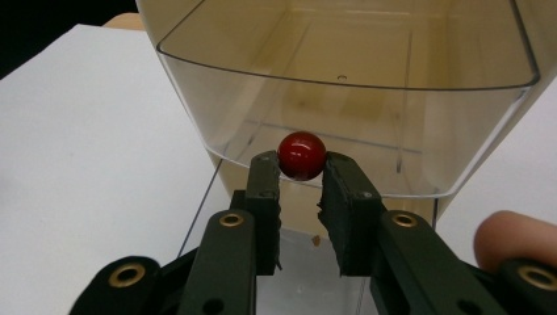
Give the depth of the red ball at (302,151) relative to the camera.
10.1 centimetres.

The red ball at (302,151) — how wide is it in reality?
1.7 centimetres.

